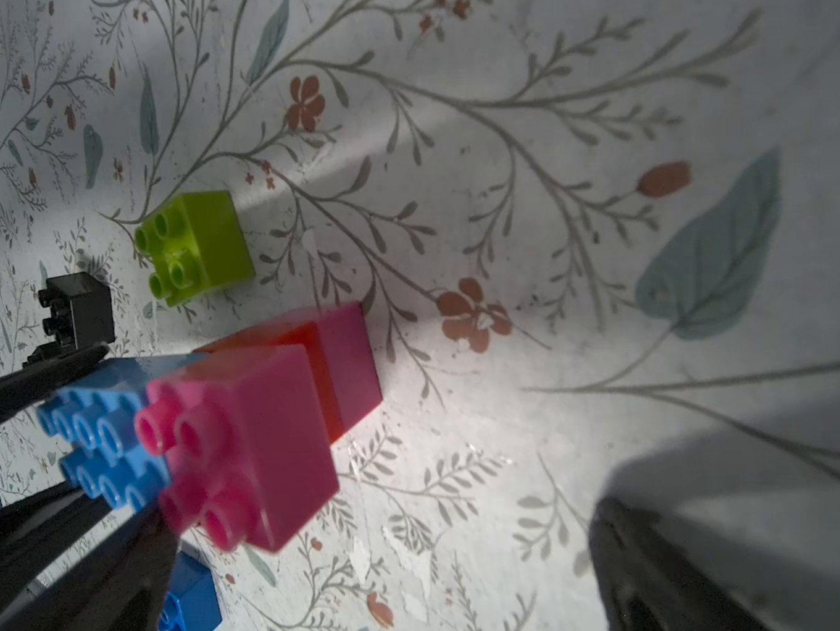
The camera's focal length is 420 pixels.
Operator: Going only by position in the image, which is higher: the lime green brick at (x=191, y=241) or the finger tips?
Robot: The lime green brick at (x=191, y=241).
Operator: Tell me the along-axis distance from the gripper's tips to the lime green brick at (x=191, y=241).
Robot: About 6.7 cm.
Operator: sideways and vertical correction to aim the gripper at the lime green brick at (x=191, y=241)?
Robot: 6.8 cm to the left, then 3.7 cm up.
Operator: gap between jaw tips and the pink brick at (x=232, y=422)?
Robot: About 4.4 cm.
